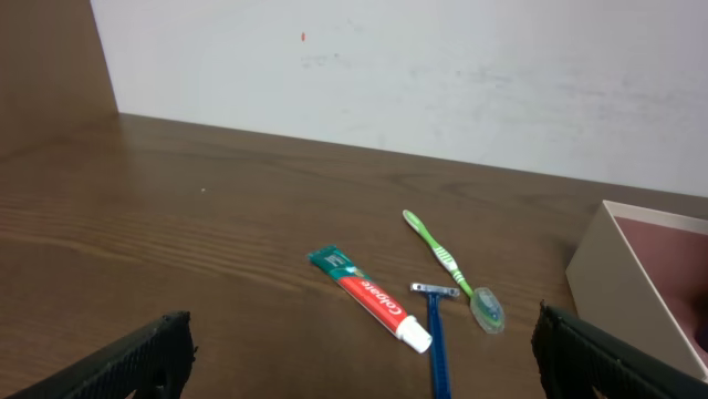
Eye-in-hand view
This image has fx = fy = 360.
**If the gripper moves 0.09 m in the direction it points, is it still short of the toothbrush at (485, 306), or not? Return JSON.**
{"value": true}

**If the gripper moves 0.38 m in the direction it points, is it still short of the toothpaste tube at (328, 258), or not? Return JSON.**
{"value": false}

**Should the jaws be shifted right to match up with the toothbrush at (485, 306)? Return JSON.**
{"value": true}

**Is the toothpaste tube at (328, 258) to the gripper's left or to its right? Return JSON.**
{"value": "left"}

